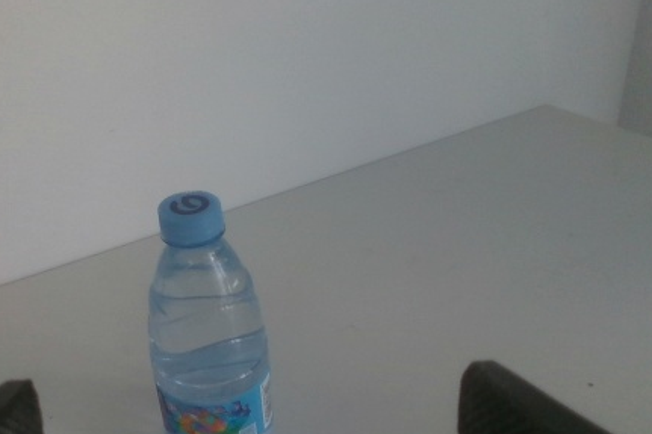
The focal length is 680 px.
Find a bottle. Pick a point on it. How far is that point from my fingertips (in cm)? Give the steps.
Where the fingertips would meet: at (262, 413), depth ~ 11.9 cm
Bottle: at (209, 344), depth ~ 35.1 cm
Forward = object depth - fingertip depth = 35.1 - 11.9 = 23.2 cm
Right of the fingertips ~ -2.0 cm
Down from the fingertips ~ 2.0 cm
Total distance = sqrt(forward**2 + right**2 + down**2) = sqrt(23.2**2 + (-2.0)**2 + 2.0**2) = 23.4 cm
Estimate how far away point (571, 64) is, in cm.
76.5
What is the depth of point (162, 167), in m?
0.606
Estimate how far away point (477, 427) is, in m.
0.110
